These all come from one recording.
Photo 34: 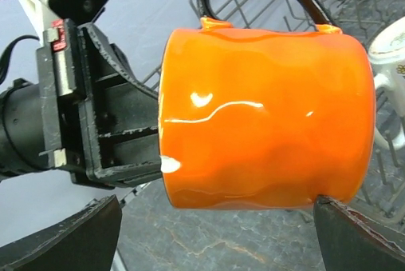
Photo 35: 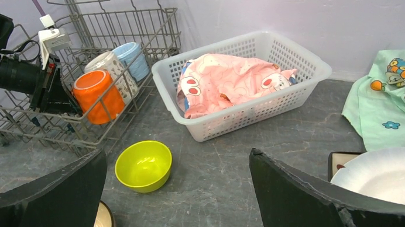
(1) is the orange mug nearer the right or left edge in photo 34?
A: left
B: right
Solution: B: right
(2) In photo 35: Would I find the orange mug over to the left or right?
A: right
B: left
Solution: B: left
